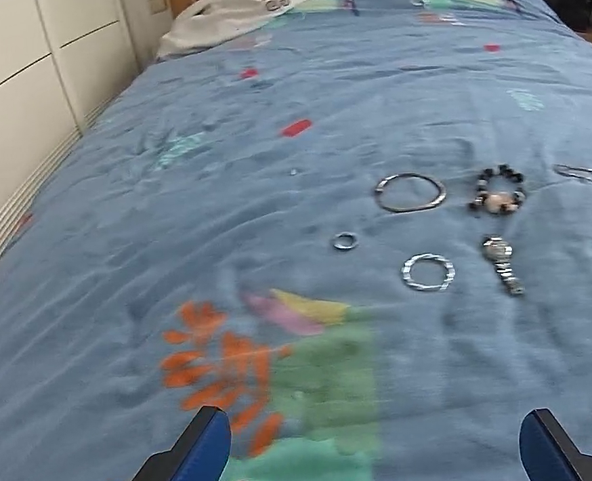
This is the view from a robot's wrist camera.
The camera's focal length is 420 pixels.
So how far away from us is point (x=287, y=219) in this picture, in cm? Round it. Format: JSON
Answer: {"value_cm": 40}
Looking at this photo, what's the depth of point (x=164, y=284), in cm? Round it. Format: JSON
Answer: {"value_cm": 38}
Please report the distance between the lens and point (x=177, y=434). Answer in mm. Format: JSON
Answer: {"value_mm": 266}
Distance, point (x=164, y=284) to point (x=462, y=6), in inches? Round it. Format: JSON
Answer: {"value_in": 51}
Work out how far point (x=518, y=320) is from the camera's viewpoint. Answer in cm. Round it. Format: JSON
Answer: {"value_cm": 27}
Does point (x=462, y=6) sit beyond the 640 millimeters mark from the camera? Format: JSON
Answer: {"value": true}
